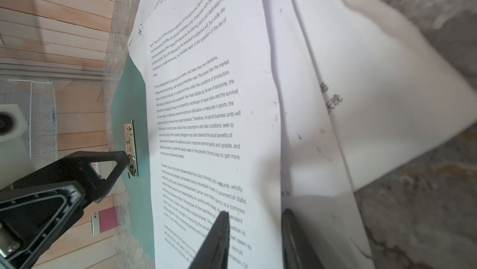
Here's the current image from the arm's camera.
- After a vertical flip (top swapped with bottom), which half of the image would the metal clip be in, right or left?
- Left
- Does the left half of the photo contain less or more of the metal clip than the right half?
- More
